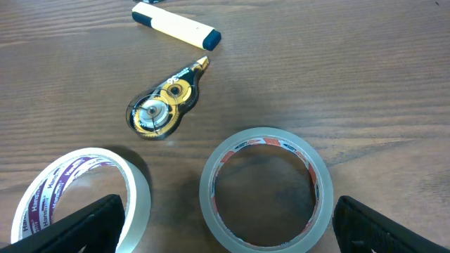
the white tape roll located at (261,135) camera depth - 0.18 m
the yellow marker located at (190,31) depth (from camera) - 0.24 m
